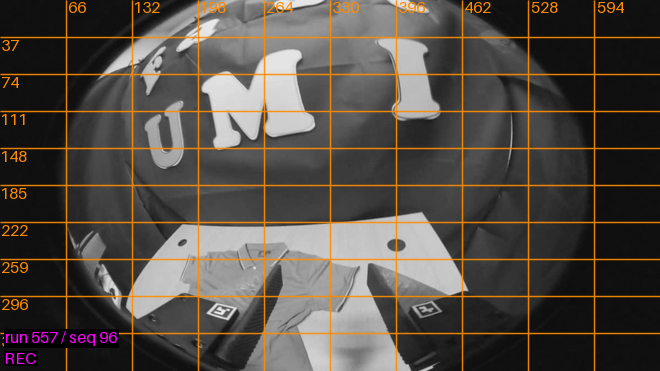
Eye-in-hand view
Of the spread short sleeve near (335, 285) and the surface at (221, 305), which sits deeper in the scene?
The spread short sleeve near (335, 285) is further.
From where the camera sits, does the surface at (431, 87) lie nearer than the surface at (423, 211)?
yep
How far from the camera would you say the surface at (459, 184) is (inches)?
I'd say 19.5 in.
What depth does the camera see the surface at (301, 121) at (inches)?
The camera is 17.7 in from the surface at (301, 121).
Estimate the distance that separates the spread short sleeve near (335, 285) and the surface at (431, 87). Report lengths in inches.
Close to 25.4 in.
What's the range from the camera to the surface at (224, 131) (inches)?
That's 18.2 in.
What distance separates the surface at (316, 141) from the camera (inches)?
Its depth is about 18.6 in.
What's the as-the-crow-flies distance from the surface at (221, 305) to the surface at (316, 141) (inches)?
My estimate is 18.3 in.
